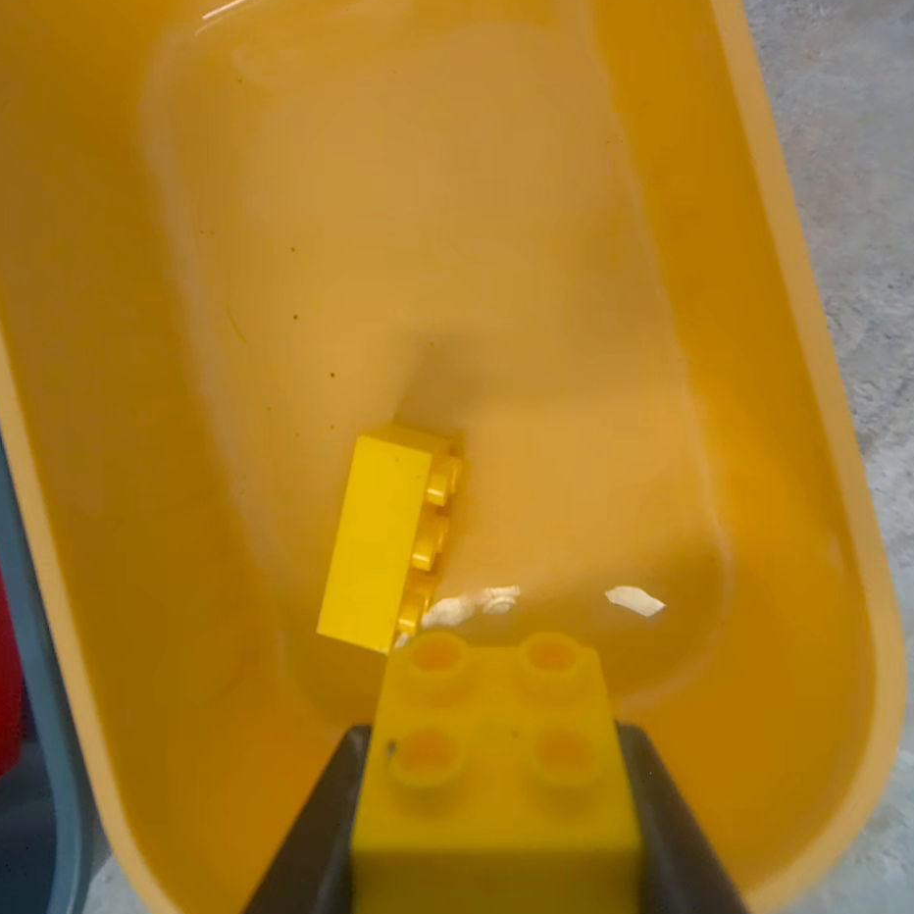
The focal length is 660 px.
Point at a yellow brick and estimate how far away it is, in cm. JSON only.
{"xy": [495, 842], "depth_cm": 6.8}
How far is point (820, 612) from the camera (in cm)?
14.0
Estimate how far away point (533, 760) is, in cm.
7.6
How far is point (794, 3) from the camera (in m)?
0.18
